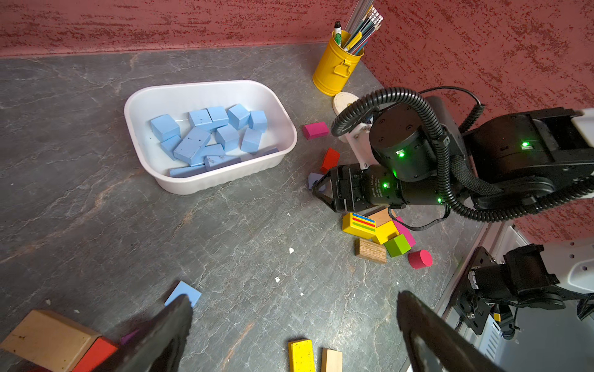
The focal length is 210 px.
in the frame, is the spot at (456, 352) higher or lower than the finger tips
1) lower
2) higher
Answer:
1
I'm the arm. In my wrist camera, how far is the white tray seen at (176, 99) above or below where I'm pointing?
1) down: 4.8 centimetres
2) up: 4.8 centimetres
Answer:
2
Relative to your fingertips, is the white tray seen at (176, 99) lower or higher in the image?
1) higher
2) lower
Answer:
1
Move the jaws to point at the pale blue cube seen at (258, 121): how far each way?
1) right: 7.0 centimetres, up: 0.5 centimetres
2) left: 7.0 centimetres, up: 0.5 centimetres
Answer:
2
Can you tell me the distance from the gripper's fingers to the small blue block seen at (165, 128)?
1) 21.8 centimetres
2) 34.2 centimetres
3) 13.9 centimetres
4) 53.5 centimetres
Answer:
2
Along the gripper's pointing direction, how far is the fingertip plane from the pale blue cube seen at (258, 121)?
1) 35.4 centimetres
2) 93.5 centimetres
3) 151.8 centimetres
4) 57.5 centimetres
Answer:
1
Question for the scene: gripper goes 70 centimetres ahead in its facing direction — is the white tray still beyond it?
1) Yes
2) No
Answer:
2
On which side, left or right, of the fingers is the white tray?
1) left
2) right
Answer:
1
